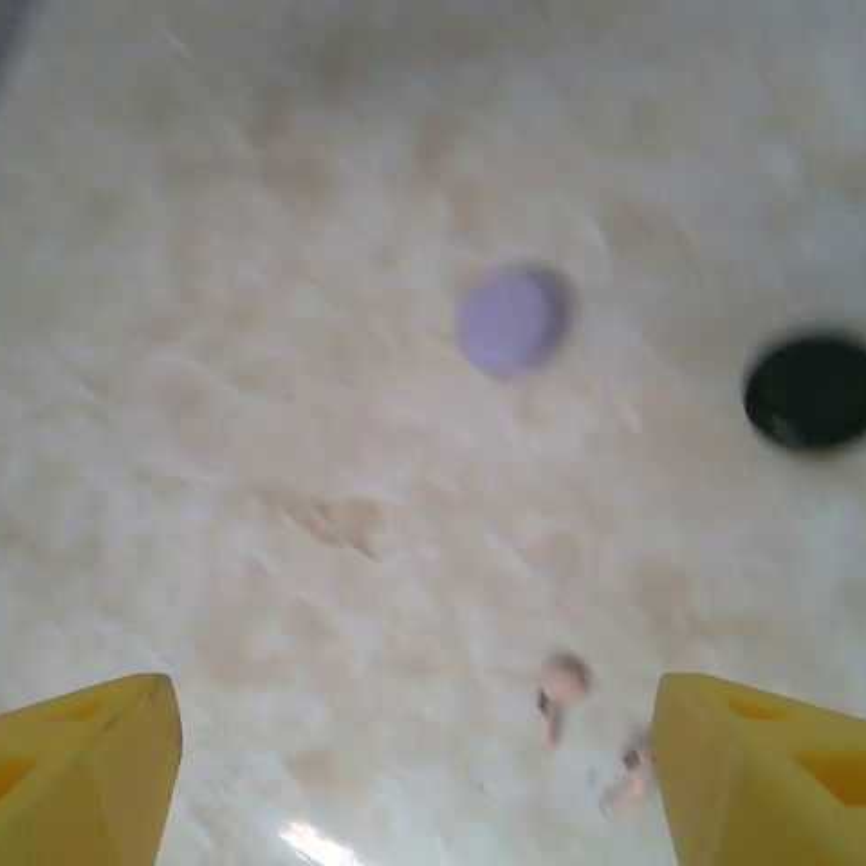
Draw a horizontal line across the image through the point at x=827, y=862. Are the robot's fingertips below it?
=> No.
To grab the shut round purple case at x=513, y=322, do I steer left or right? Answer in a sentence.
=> Relative to my fingers, the shut round purple case at x=513, y=322 is on my right.
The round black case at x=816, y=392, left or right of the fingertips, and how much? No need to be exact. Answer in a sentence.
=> The side offset from the fingertips to the round black case at x=816, y=392 works out to 15 cm to the right.
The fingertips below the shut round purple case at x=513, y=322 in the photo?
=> Yes.
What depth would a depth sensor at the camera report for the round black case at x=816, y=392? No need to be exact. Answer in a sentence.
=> In this image, the depth of the round black case at x=816, y=392 is roughly 26 cm.
